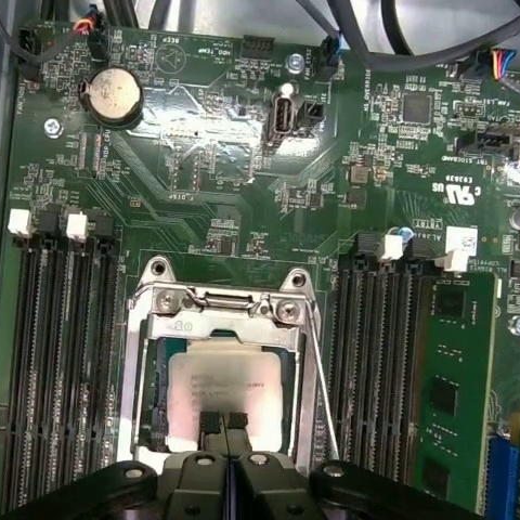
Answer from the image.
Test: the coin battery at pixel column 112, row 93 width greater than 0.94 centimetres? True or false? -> true
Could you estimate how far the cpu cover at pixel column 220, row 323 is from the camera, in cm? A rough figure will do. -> 16 centimetres
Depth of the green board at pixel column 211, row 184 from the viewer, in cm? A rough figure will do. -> 17 centimetres
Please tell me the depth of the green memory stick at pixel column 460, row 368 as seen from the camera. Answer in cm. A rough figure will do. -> 15 centimetres
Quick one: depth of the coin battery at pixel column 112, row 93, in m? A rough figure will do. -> 0.17 metres
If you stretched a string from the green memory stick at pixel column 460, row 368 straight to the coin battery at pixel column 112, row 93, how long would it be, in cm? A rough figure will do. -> 16 centimetres
